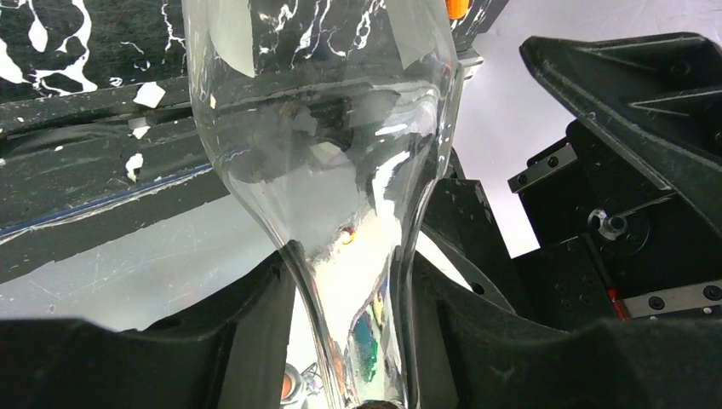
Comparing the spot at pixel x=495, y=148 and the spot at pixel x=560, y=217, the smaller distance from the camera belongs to the spot at pixel x=560, y=217.
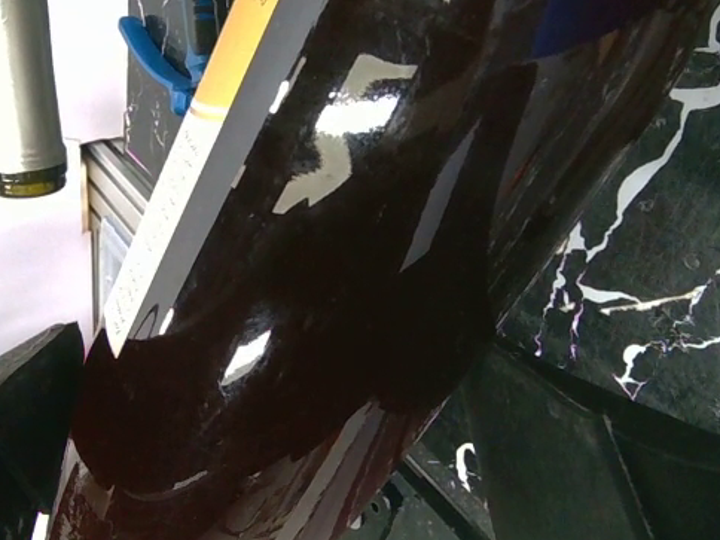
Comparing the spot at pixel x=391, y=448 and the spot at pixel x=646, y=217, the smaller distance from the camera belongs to the spot at pixel x=391, y=448.
